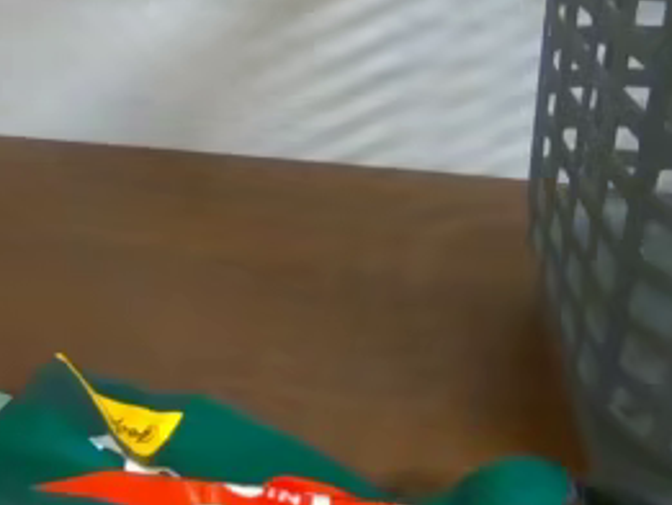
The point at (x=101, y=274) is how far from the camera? The point at (x=101, y=274) sits about 47 centimeters away.
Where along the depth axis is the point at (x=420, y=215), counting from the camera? It's 57 centimeters away.
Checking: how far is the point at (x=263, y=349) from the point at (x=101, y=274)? roughly 11 centimeters
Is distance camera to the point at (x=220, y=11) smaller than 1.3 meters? Yes.
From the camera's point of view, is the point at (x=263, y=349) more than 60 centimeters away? No.
